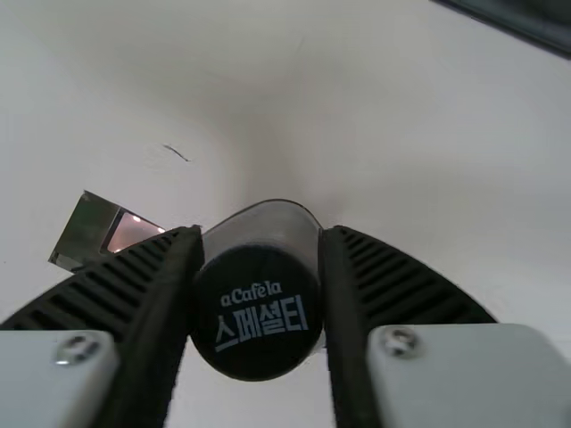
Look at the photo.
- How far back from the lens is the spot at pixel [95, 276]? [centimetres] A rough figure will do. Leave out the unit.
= 9
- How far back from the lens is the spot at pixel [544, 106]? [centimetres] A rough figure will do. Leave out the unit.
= 27
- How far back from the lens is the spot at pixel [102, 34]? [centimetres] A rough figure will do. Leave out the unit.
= 27
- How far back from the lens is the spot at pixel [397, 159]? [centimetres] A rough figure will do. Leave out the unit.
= 26
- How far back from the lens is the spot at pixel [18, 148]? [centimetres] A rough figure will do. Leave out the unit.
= 26
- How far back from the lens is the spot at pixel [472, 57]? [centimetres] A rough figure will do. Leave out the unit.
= 27
